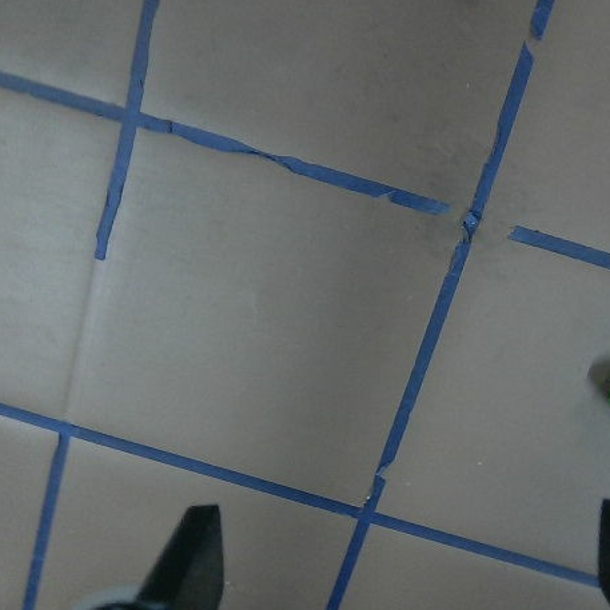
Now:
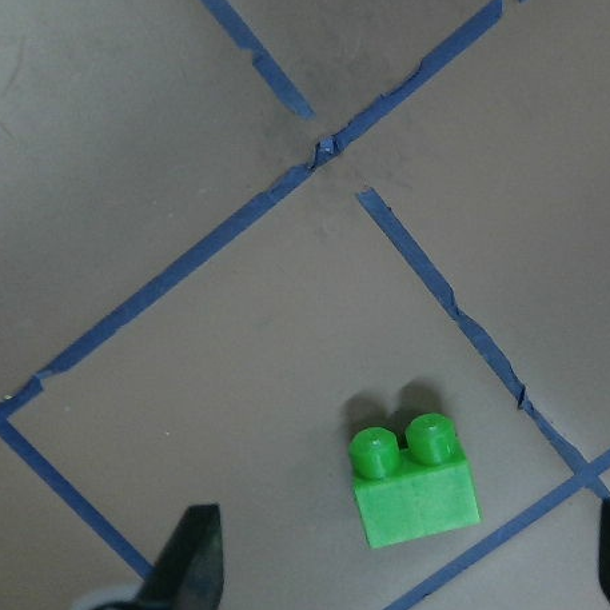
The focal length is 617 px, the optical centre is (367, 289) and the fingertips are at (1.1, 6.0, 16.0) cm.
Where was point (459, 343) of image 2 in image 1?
out of view
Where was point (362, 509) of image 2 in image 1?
out of view
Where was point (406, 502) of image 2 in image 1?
out of view
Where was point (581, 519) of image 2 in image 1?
out of view
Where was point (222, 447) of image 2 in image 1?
[522, 452]
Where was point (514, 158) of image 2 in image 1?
[603, 141]
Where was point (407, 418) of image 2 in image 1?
out of view
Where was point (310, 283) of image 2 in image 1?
[513, 312]
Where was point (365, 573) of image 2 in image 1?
out of view
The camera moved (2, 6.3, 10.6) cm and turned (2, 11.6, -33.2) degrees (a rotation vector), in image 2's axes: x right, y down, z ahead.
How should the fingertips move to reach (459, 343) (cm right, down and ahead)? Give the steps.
In image 1: out of view, so can't triangulate
Depth by eye ~ 34.2 cm
Right of the camera = (x - centre x) * depth / focal length = (459 - 367) * 34.2 / 617 = 5.1 cm
Down from the camera = (y - centre y) * depth / focal length = (343 - 289) * 34.2 / 617 = 3.0 cm
Offset = (right, down, depth) - fingertips = (5.1, 3.0, 34.2) - (1.1, 6.0, 16.0) = (4.0, -3.0, 18.2) cm
Between the fingers? no
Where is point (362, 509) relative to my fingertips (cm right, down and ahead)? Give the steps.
In image 1: out of view, so can't triangulate
Depth by eye ~ 32.4 cm
Right of the camera = (x - centre x) * depth / focal length = (362 - 367) * 32.4 / 617 = -0.3 cm
Down from the camera = (y - centre y) * depth / focal length = (509 - 289) * 32.4 / 617 = 11.6 cm
Offset = (right, down, depth) - fingertips = (-0.3, 11.6, 32.4) - (1.1, 6.0, 16.0) = (-1.4, 5.6, 16.4) cm
Between the fingers? no
